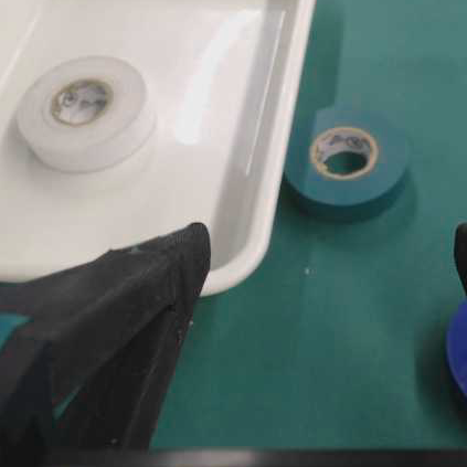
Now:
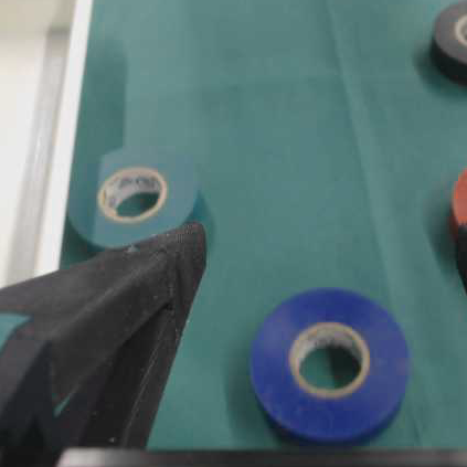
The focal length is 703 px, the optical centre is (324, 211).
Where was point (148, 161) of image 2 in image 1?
[362, 122]
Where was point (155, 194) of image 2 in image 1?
[362, 156]
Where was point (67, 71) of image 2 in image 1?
[297, 23]
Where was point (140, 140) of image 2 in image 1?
[352, 101]
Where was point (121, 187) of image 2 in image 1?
[332, 144]
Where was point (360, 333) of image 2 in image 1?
out of view
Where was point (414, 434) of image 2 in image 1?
out of view
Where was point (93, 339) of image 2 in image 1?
on the gripper
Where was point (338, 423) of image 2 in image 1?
out of view
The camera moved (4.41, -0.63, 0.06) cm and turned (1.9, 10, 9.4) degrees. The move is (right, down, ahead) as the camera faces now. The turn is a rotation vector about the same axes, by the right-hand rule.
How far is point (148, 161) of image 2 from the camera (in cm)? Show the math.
Same point in image 1: (362, 122)
Lens distortion: small
With the camera's turn undone = (362, 122) rotated by (-1.9, -10, -9.4) degrees = (226, 150)
Parallax in x = 226 - 148 = 78 px
Pixels from centre = 226 - 324 = -98 px
Depth = (focal length × move right - pixels from centre × move ahead) / parallax = (703 × 4.41 - (-98) × 0.06) / 78 = (3100.23 - (-5.88)) / 78 = 3106.11 / 78 = 39.8 cm
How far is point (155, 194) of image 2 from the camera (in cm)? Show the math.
Same point in image 1: (362, 156)
Lens distortion: small
With the camera's turn undone = (362, 156) rotated by (-1.9, -10, -9.4) degrees = (232, 184)
Parallax in x = 232 - 155 = 77 px
Pixels from centre = 232 - 324 = -92 px
Depth = (focal length × move right - pixels from centre × move ahead) / parallax = (703 × 4.41 - (-92) × 0.06) / 77 = (3100.23 - (-5.52)) / 77 = 3105.75 / 77 = 40.3 cm
